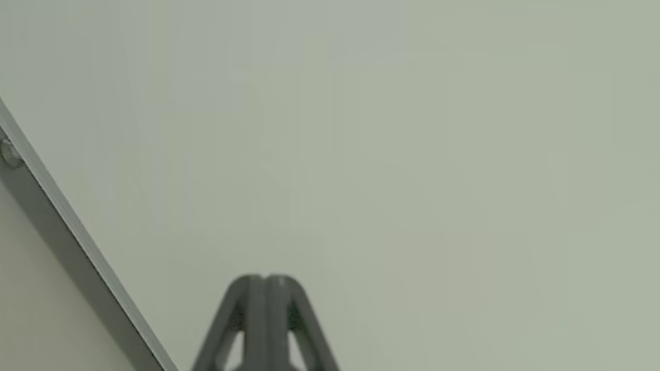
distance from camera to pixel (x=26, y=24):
56.7 centimetres
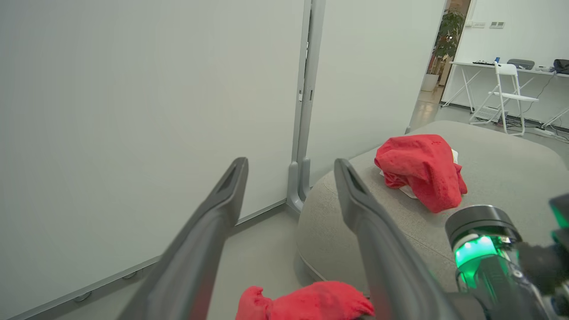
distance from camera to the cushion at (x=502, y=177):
52.1 centimetres
